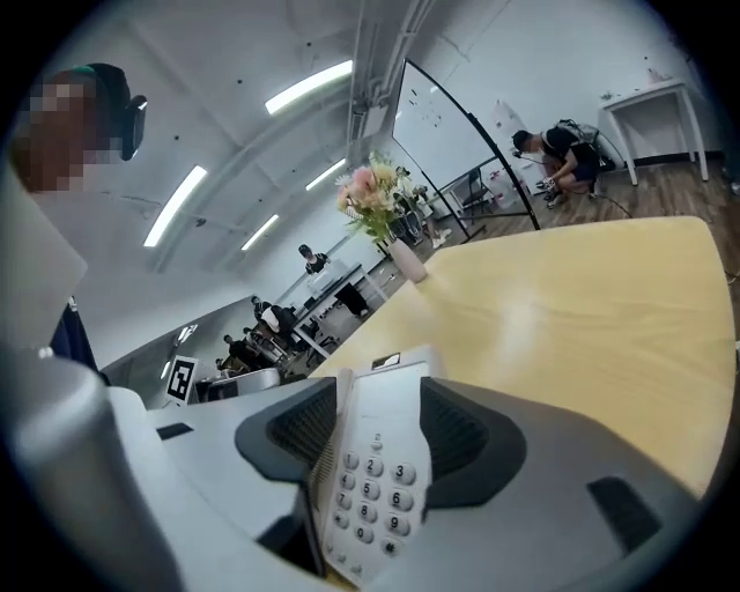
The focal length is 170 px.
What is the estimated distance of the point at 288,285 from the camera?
5.305 meters

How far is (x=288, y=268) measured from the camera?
17.046 ft

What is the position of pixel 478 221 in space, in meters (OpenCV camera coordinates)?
(1.717, -1.211, 2.553)

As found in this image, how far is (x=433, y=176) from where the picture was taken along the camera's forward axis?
172.5 cm

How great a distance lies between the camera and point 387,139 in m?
3.670

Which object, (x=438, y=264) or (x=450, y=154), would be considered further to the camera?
(x=450, y=154)

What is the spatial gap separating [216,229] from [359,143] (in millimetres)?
4212

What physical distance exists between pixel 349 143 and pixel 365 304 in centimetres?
387.7

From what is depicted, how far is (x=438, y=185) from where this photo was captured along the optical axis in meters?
1.781

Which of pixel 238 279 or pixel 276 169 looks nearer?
pixel 276 169

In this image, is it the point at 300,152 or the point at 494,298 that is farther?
the point at 300,152

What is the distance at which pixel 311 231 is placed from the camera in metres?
5.091

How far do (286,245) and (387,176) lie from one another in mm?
5639

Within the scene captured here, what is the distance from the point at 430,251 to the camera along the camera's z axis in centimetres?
311.0

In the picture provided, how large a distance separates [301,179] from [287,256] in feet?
7.567

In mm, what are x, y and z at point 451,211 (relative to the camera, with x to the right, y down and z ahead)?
(969, -1052, 1997)

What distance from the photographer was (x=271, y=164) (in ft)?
9.360
